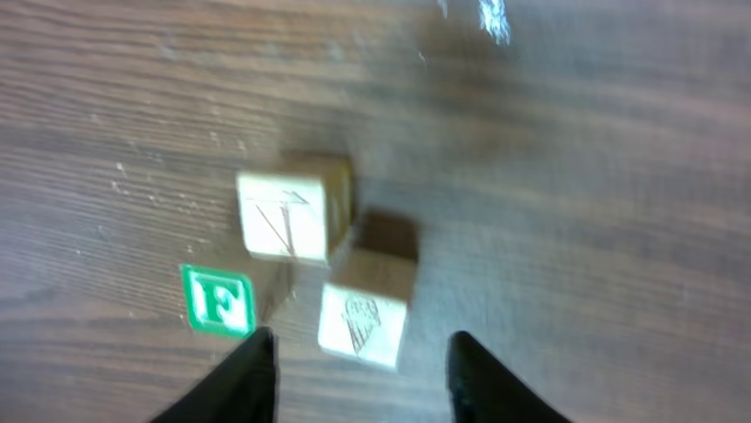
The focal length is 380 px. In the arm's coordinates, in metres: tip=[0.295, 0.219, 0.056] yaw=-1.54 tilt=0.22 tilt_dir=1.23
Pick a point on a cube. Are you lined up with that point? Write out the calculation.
Cube: pixel (369, 288)
Going straight down, the gripper lands at: (404, 244)
Offset right in the picture ≈ -0.008 m
Offset up in the picture ≈ -0.005 m
Picture right, in the arm's axes = (cos(yaw), sin(yaw)) = (cos(-1.54), sin(-1.54)) = (0.031, -1.000)
Picture up, in the arm's axes = (-sin(yaw), cos(yaw)) = (1.000, 0.031)
Move = offset right × picture right + offset up × picture up = -0.008 × (0.031, -1.000) + (-0.005) × (1.000, 0.031) = (-0.005, 0.008) m
Goal = tip + move = (0.295, 0.219) + (-0.005, 0.008) = (0.290, 0.227) m
Distance to move = √((-0.005)² + 0.008²) = 0.009 m
Lined up (within 0.02 m)? 0.009 < 0.02, so yes
